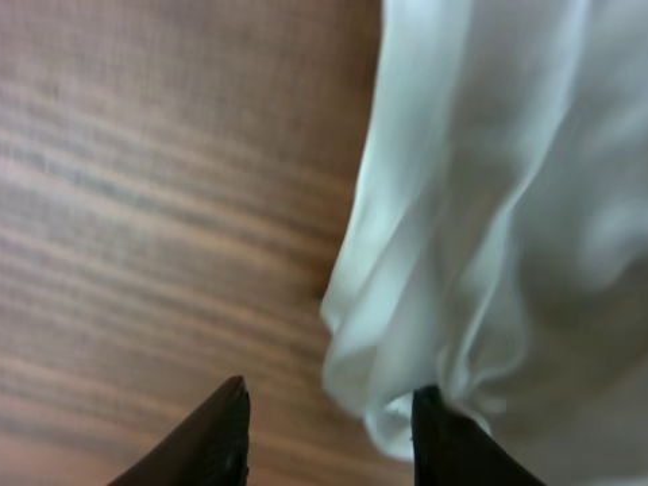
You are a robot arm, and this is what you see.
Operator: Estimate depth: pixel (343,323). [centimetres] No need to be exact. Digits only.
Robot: 11
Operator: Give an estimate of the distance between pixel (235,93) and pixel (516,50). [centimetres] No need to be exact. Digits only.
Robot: 5
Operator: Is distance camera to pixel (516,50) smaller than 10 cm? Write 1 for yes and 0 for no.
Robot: 1
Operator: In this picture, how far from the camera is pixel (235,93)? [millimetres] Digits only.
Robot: 88
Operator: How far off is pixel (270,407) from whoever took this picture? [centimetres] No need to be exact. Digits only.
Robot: 14
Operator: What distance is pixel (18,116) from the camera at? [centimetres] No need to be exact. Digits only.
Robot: 9
